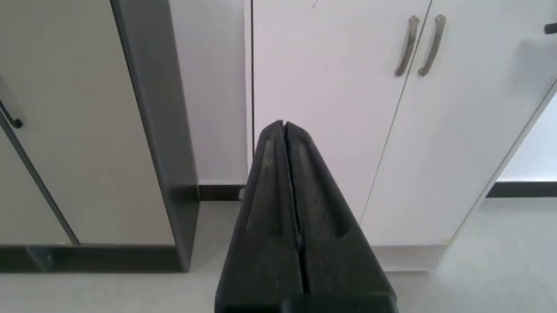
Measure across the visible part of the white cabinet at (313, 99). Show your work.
Physical size ~ 23.8 cm
Endpoints: (253, 99), (398, 99)
Size in the image = 398 - 253 = 145 px
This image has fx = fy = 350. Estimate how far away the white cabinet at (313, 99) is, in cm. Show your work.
Distance from the camera = focal length * physical size / size in the image = 350 * 23.8 / 145 = 57.4 cm
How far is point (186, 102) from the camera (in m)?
0.888
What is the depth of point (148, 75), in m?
0.582
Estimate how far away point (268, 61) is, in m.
0.511
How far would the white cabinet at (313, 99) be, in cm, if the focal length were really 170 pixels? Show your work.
Distance from the camera = focal length * physical size / size in the image = 170 * 23.8 / 145 = 27.9 cm
